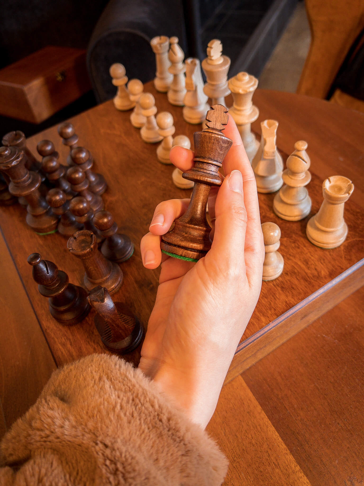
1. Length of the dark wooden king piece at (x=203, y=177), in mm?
90
